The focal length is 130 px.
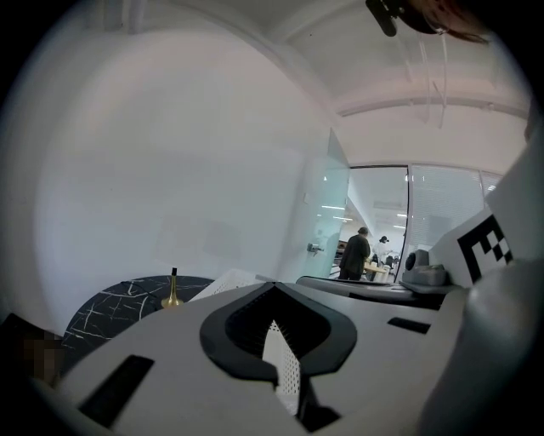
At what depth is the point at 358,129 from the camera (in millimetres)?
1731

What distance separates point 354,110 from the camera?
1.651 metres

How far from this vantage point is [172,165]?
0.505 m

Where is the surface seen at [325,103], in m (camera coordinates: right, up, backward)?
(0.896, 1.945, -1.643)

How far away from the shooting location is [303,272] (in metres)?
1.148

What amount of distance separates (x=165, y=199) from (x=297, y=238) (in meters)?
1.054

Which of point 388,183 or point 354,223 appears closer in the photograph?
point 388,183

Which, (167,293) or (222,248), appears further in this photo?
(222,248)

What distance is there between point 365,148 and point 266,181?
6.233 feet

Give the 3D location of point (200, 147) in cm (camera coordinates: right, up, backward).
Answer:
(-37.9, 37.5, -57.6)

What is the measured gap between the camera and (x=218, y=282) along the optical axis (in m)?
0.330

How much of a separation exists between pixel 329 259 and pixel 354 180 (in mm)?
2014

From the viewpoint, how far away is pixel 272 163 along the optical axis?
89.9cm

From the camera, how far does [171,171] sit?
1.666 ft

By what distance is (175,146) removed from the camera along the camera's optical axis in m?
0.496

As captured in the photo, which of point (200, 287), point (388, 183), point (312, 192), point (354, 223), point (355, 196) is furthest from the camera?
point (354, 223)

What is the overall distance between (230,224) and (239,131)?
58.2 cm

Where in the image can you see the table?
[111,306]
